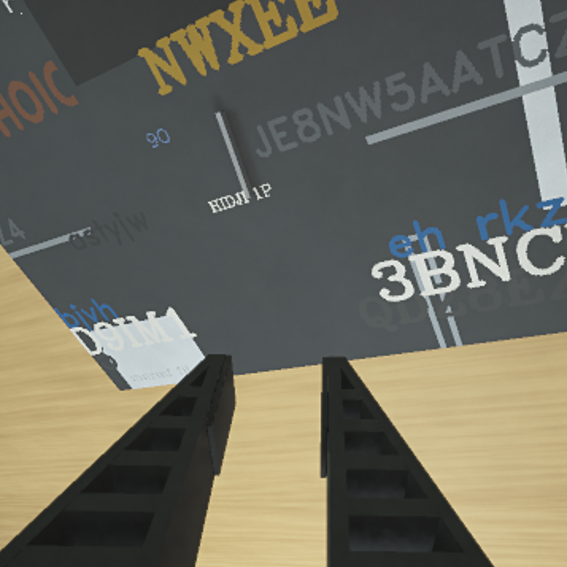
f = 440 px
I'm aiming for the driver bit: left or right from here?
Answer: Left.
For the fingers to point straight at point (105, 75), how much horizontal and vertical travel is needed?
Answer: Left by 7.5 centimetres / up by 5.8 centimetres.
Compute the distance along the gripper's forward axis from the finger tips to the driver bit.
Answer: About 9.2 centimetres.
From the wrist camera view, how far is point (286, 477) from the fingertips?
Answer: About 22.7 centimetres.
Tell me whether the jaws would still fall short of point (105, 75) once pushed 5 centimetres along their axis.
Answer: Yes.
